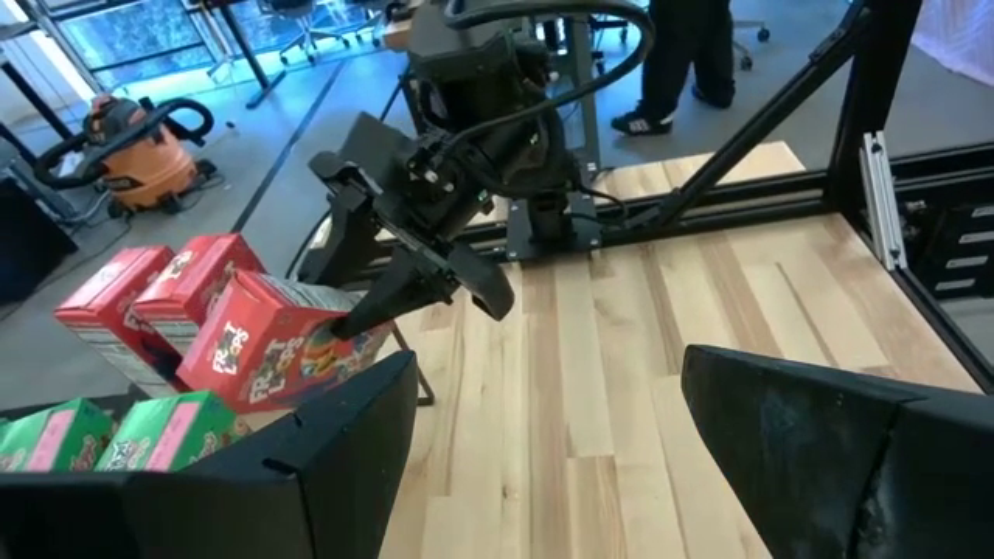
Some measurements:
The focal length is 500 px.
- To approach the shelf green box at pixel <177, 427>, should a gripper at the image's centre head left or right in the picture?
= left
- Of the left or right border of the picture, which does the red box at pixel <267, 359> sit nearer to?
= left
